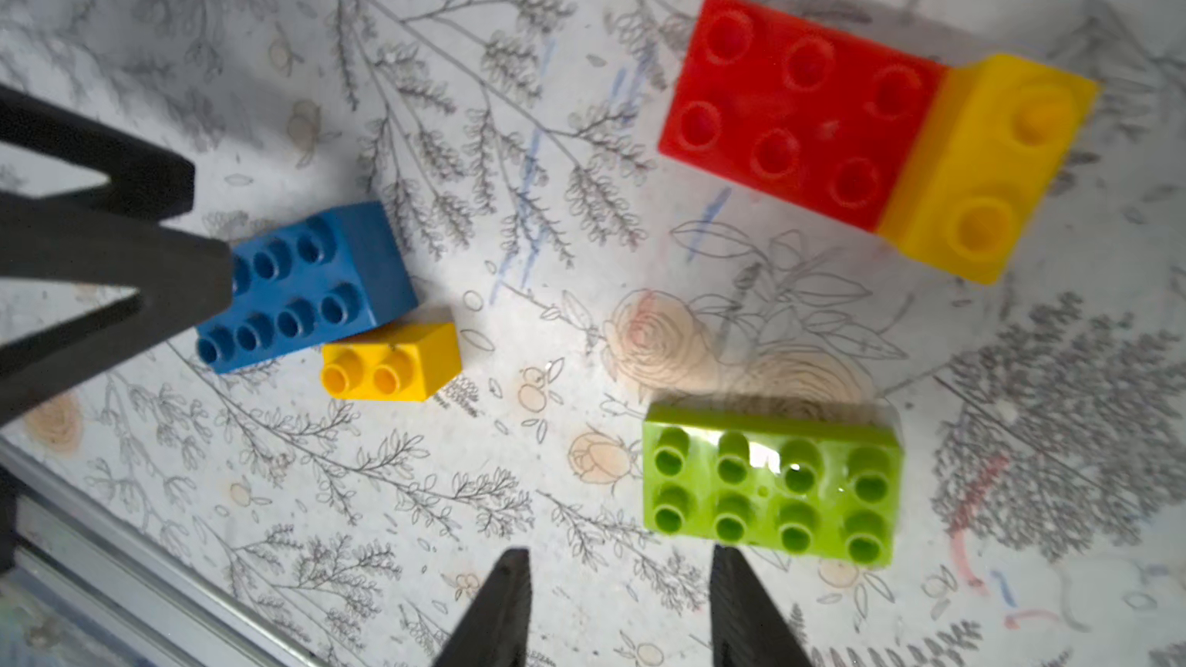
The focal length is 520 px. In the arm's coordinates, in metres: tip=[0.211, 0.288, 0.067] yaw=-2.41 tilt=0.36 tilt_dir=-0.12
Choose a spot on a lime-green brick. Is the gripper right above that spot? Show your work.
Lime-green brick: at (771, 482)
Going straight down, the gripper lands at: (660, 456)
Gap right in the picture ~ 0.028 m
Gap up in the picture ~ -0.005 m
Picture right, in the arm's axes = (cos(yaw), sin(yaw)) = (cos(-2.41), sin(-2.41)) = (-0.744, -0.668)
Picture up, in the arm's axes = (-sin(yaw), cos(yaw)) = (0.668, -0.744)
Move = gap right * picture right + gap up * picture up = 0.028 * (-0.744, -0.668) + (-0.005) * (0.668, -0.744) = (-0.024, -0.015) m
Goal = tip + move = (0.211, 0.288) + (-0.024, -0.015) = (0.187, 0.273) m
Length of the move = sqrt((-0.024)**2 + (-0.015)**2) = 0.028 m
Lined up (within 0.02 m)? 0.028 >= 0.02, so no
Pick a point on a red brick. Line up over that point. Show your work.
Red brick: at (790, 114)
Going straight down, the gripper lands at: (660, 456)
Gap right in the picture ~ 0.026 m
Gap up in the picture ~ 0.079 m
Picture right, in the arm's axes = (cos(yaw), sin(yaw)) = (cos(-2.41), sin(-2.41)) = (-0.744, -0.668)
Picture up, in the arm's axes = (-sin(yaw), cos(yaw)) = (0.668, -0.744)
Move = gap right * picture right + gap up * picture up = 0.026 * (-0.744, -0.668) + 0.079 * (0.668, -0.744) = (0.033, -0.076) m
Goal = tip + move = (0.211, 0.288) + (0.033, -0.076) = (0.244, 0.212) m
Length of the move = sqrt(0.033**2 + (-0.076)**2) = 0.083 m
Lined up already (within 0.02 m)? 0.083 >= 0.02, so no
